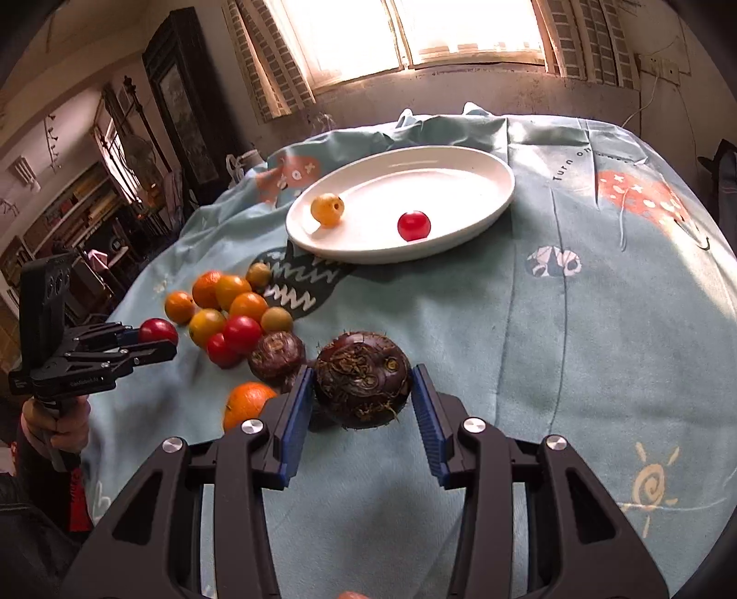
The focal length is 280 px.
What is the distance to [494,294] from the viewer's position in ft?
0.608

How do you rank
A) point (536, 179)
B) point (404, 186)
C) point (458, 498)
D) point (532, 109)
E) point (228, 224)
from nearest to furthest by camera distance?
point (458, 498)
point (536, 179)
point (404, 186)
point (228, 224)
point (532, 109)

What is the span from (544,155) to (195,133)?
1818 mm

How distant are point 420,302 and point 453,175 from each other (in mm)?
219

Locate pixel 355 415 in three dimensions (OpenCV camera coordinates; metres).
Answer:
(-0.003, 0.044, 0.103)

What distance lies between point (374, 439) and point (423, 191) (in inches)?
10.94

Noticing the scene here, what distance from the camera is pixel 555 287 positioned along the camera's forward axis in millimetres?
168

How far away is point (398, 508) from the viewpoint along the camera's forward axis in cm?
11.0

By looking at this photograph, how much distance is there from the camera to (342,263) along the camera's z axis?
25.9 centimetres

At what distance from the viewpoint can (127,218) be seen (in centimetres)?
269.1

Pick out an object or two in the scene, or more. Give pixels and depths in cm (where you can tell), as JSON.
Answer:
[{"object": "yellow fruit", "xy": [327, 210], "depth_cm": 29.9}, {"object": "water chestnut", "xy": [362, 384]}, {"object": "cherry tomato", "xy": [413, 226], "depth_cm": 23.2}]

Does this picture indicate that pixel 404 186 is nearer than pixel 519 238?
No

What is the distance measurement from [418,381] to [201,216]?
1.874 feet

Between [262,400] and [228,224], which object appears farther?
[228,224]

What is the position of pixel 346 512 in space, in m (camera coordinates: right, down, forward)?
(-0.010, 0.110, 0.118)

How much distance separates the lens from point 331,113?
3.693ft

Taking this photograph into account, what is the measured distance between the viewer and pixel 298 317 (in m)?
0.241

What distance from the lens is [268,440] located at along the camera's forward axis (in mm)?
71
